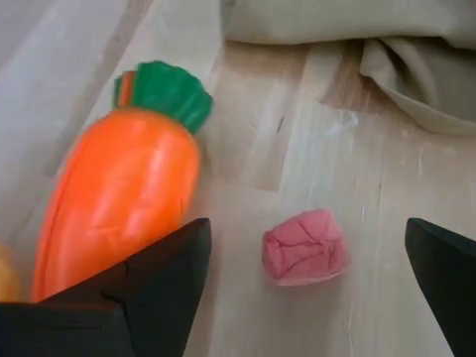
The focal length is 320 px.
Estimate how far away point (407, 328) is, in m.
0.11
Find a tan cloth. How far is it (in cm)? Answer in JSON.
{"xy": [461, 63], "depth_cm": 15.7}
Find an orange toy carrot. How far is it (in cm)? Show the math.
Position in the image: (122, 197)
Opposite edges: (66, 167), (183, 215)
Size in pixels = sqrt((183 - 66)**2 + (215 - 167)**2) = 126 px
Physical size ~ 3.5 cm
Distance from the camera = focal length * physical size / size in pixels = 320 * 3.5 / 126 = 8.9 cm
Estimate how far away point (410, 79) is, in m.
0.15
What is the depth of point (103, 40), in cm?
15.6
